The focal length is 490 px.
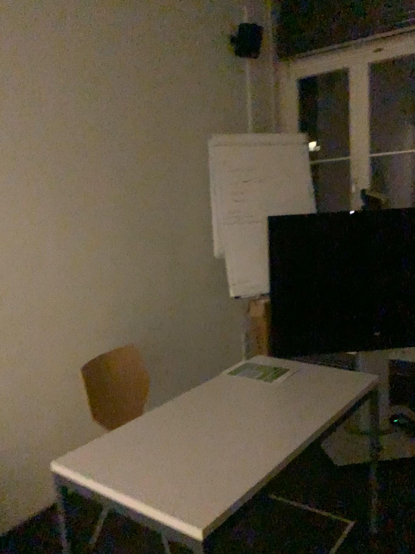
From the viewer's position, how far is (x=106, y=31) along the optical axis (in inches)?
105

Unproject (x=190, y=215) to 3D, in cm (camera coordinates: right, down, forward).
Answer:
(-12, -43, 339)

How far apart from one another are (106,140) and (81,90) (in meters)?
0.29

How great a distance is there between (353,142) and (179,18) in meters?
1.73

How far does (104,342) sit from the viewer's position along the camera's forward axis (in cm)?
276

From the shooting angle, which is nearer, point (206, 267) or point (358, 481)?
point (358, 481)

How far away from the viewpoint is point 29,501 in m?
2.38

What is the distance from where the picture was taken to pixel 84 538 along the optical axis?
87.2 inches

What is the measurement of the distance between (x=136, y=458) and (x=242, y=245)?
74.8 inches

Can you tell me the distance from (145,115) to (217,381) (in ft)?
5.65

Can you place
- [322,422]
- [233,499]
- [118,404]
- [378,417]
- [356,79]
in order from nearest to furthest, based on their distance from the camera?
[233,499], [322,422], [118,404], [378,417], [356,79]

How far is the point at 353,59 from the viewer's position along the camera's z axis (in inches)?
155

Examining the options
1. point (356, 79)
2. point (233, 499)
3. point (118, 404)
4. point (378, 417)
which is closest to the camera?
point (233, 499)

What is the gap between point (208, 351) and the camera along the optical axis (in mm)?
3604

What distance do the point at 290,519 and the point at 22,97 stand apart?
232cm

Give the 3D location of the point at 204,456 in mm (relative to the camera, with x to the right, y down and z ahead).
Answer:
(-10, 535, 1452)

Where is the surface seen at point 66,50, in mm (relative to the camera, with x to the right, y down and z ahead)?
(-719, -1151, 2461)

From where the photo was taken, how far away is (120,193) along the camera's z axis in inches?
111

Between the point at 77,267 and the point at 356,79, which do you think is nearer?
the point at 77,267

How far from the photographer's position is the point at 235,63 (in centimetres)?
375

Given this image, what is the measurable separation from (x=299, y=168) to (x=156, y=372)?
1694 mm

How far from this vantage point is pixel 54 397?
2.50 metres

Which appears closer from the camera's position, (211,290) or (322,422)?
(322,422)
